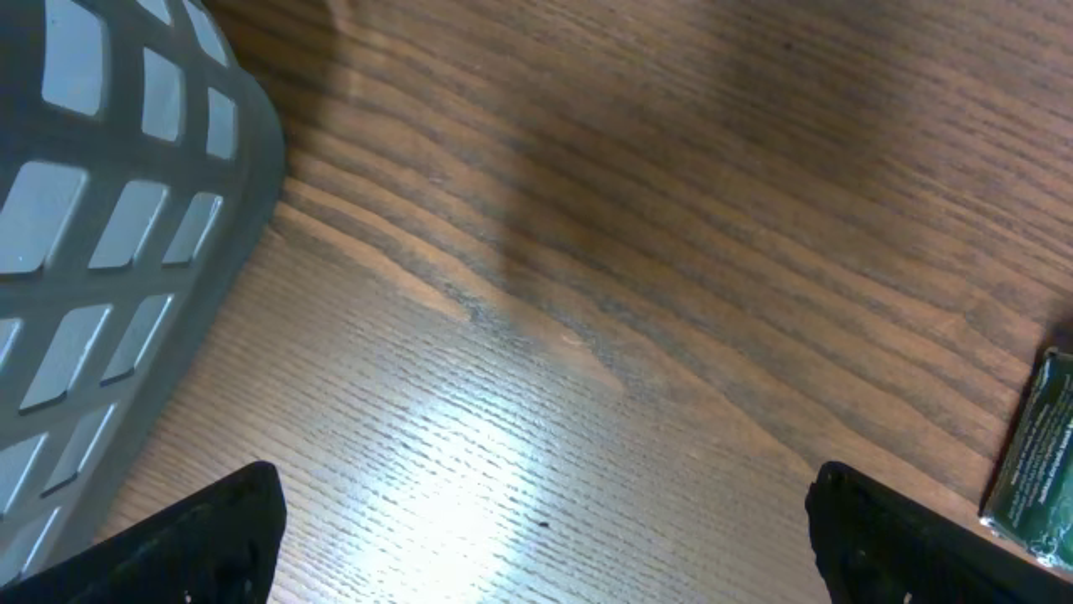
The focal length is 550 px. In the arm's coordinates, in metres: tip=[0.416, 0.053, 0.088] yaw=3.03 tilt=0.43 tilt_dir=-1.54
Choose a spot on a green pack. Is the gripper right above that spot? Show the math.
Green pack: at (1026, 517)
Spot straight below the gripper: (556, 390)
Gap right in the image ≈ 0.150 m
Gap up in the image ≈ -0.035 m
Image right, in the arm's axes = (cos(yaw), sin(yaw)) = (cos(3.03), sin(3.03)) = (-0.994, 0.111)
Image up, in the arm's axes = (-sin(yaw), cos(yaw)) = (-0.111, -0.994)
Move = gap right · image right + gap up · image up = 0.150 · (-0.994, 0.111) + (-0.035) · (-0.111, -0.994) = (-0.145, 0.051) m
Target = tip + move = (0.416, 0.053) + (-0.145, 0.051) = (0.271, 0.104) m
Length of the move = √((-0.145)² + 0.051²) = 0.154 m
Lined up (within 0.02 m)? 0.154 ≥ 0.02, so no
